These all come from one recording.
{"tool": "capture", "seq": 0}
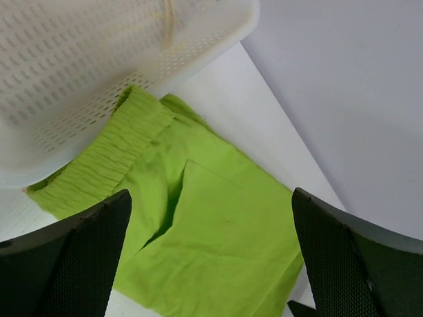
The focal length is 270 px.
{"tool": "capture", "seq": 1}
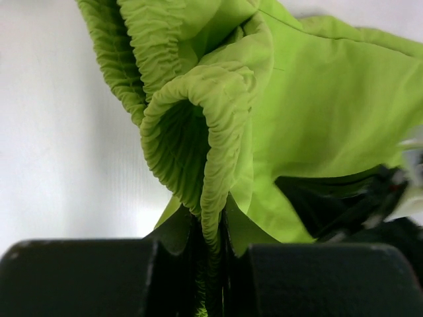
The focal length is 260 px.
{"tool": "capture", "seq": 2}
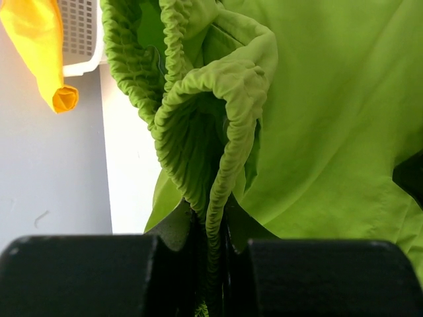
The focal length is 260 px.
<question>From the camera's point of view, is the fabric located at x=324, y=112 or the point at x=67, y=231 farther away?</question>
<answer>the point at x=67, y=231</answer>
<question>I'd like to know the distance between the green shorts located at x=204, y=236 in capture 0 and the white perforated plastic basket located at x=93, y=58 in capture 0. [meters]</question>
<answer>Around 0.279 m.</answer>
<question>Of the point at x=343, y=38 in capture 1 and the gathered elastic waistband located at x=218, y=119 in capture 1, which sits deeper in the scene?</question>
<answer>Looks like the point at x=343, y=38 in capture 1.</answer>
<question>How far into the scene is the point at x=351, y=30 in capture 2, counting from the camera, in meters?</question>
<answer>0.180 m.</answer>
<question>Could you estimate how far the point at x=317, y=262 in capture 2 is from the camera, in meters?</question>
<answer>Its depth is about 0.033 m.</answer>
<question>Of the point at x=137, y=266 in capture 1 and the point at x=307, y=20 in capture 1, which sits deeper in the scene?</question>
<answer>The point at x=307, y=20 in capture 1, it's more distant.</answer>
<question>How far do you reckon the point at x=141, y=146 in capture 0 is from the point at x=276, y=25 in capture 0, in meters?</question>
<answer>approx 0.287 m</answer>
